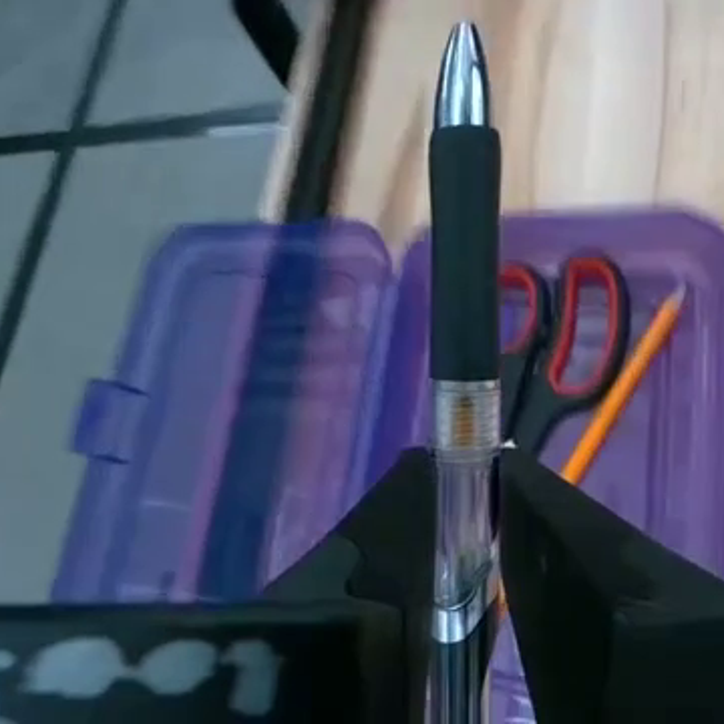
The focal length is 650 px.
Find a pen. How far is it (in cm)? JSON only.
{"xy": [463, 137], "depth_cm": 10.1}
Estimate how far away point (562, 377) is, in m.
0.28
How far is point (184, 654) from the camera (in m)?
0.04
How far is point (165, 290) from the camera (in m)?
0.34
